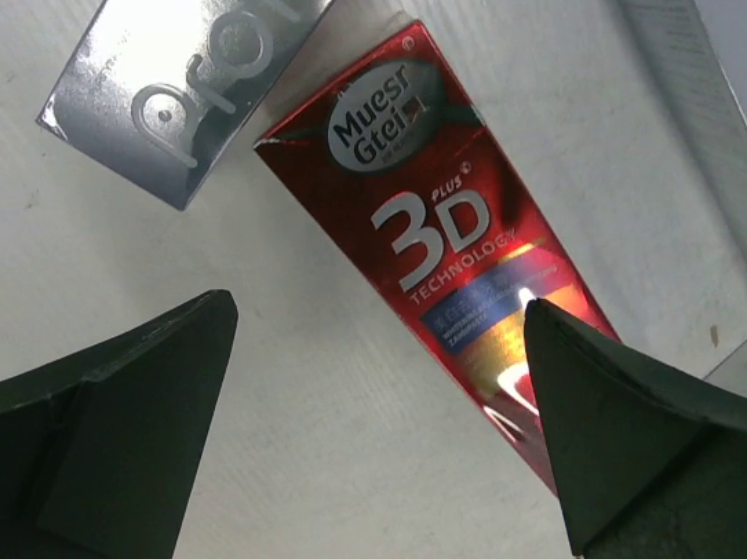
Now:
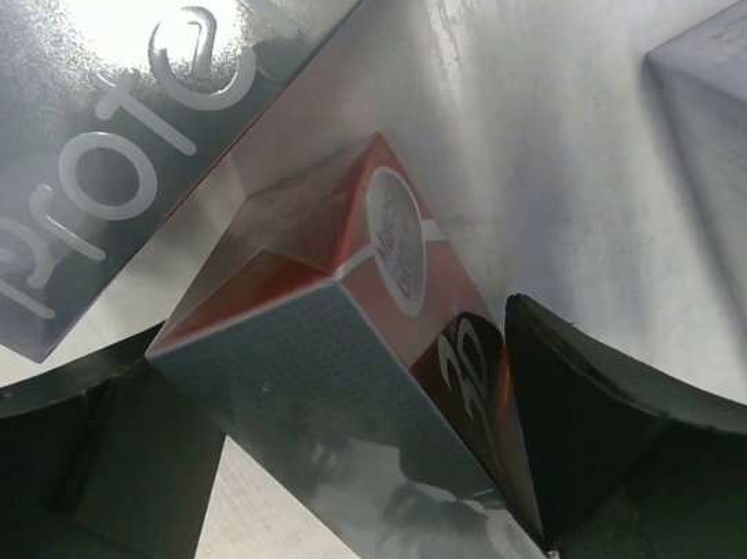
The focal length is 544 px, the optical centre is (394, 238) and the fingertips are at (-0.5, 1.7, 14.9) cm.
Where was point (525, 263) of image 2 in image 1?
[528, 135]
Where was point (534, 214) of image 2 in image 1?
[530, 92]
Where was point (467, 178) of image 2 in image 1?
[477, 65]
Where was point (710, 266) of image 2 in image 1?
[671, 125]
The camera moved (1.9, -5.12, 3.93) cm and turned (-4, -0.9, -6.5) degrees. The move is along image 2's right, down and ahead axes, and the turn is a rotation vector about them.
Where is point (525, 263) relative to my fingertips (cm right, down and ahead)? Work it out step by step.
Match in image 1: (528, 135)
Lens distortion: small
With the camera's turn undone = (528, 135) rotated by (4, 0.9, 6.5) degrees = (552, 111)
Parallax in y = 111 - 263 = -152 px
Pixels from centre = 111 - 238 = -127 px
Depth = (focal length * move down - pixels from centre * move ahead) / parallax = (544 * (-5.12) - (-127) * 3.93) / (-152) = (-2785.28 - (-499.11)) / (-152) = -2286.17 / (-152) = 15.0 cm
Right of the camera = (x - centre x) * depth / focal length = (525 - 394) * 15.0 / 544 = 3.6 cm
Down from the camera = (y - centre y) * depth / focal length = (263 - 238) * 15.0 / 544 = 0.7 cm
From the fingertips = (right, down, depth) - fingertips = (3.6, 0.7, 15.0) - (-0.5, 1.7, 14.9) = (4.1, -1.0, 0.1) cm
Between the fingers? maybe
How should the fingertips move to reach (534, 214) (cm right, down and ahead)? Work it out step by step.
Match in image 1: (530, 92)
Lens distortion: small
With the camera's turn undone = (530, 92) rotated by (4, 0.9, 6.5) degrees = (560, 67)
Parallax in y = 67 - 214 = -147 px
Pixels from centre = 67 - 238 = -171 px
Depth = (focal length * move down - pixels from centre * move ahead) / parallax = (544 * (-5.12) - (-171) * 3.93) / (-147) = (-2785.28 - (-672.03)) / (-147) = -2113.25 / (-147) = 14.4 cm
Right of the camera = (x - centre x) * depth / focal length = (534 - 394) * 14.4 / 544 = 3.7 cm
Down from the camera = (y - centre y) * depth / focal length = (214 - 238) * 14.4 / 544 = -0.6 cm
From the fingertips = (right, down, depth) - fingertips = (3.7, -0.6, 14.4) - (-0.5, 1.7, 14.9) = (4.2, -2.3, -0.5) cm
Between the fingers? no
